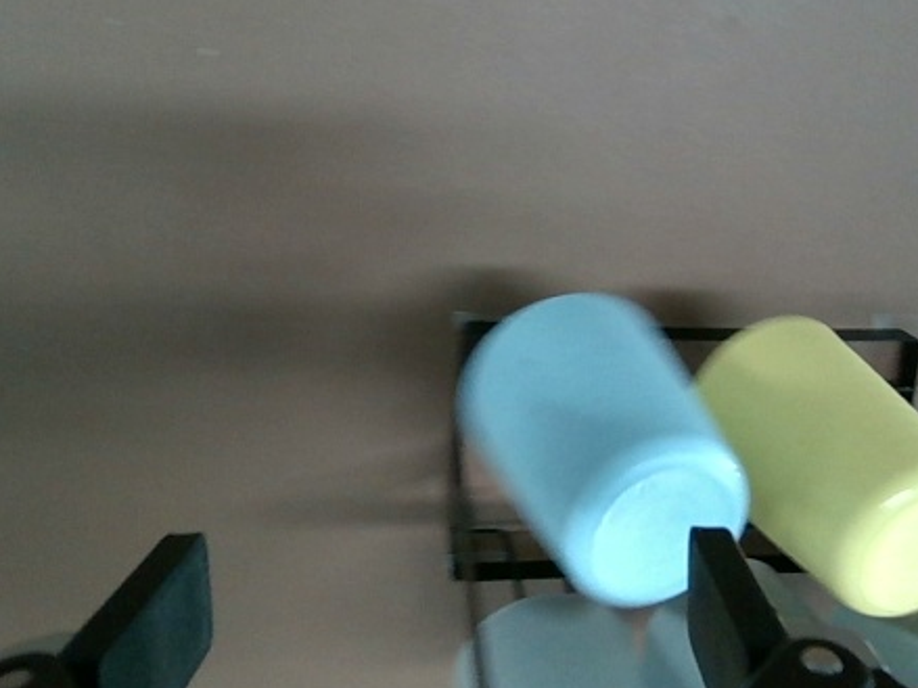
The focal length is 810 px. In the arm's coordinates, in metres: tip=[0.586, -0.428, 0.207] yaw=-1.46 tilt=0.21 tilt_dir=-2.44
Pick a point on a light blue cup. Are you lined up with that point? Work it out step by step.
Light blue cup: pixel (584, 413)
Spot straight below the gripper: (426, 257)
Offset right in the picture ≈ 0.045 m
Offset up in the picture ≈ -0.016 m
Picture right, in the arm's axes = (cos(yaw), sin(yaw)) = (cos(-1.46), sin(-1.46)) = (0.111, -0.994)
Picture up, in the arm's axes = (-sin(yaw), cos(yaw)) = (0.994, 0.111)
Move = offset right · picture right + offset up · picture up = 0.045 · (0.111, -0.994) + (-0.016) · (0.994, 0.111) = (-0.011, -0.047) m
New position = tip + move = (0.586, -0.428) + (-0.011, -0.047) = (0.575, -0.475) m
Distance to move = √((-0.011)² + (-0.047)²) = 0.048 m
Lined up (within 0.02 m)? 0.048 ≥ 0.02, so no
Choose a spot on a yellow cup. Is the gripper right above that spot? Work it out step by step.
Yellow cup: pixel (866, 496)
Spot straight below the gripper: (426, 257)
Offset right in the picture ≈ 0.140 m
Offset up in the picture ≈ -0.051 m
Picture right, in the arm's axes = (cos(yaw), sin(yaw)) = (cos(-1.46), sin(-1.46)) = (0.111, -0.994)
Picture up, in the arm's axes = (-sin(yaw), cos(yaw)) = (0.994, 0.111)
Move = offset right · picture right + offset up · picture up = 0.140 · (0.111, -0.994) + (-0.051) · (0.994, 0.111) = (-0.035, -0.145) m
New position = tip + move = (0.586, -0.428) + (-0.035, -0.145) = (0.551, -0.573) m
Distance to move = √((-0.035)² + (-0.145)²) = 0.149 m
Lined up (within 0.02 m)? 0.149 ≥ 0.02, so no
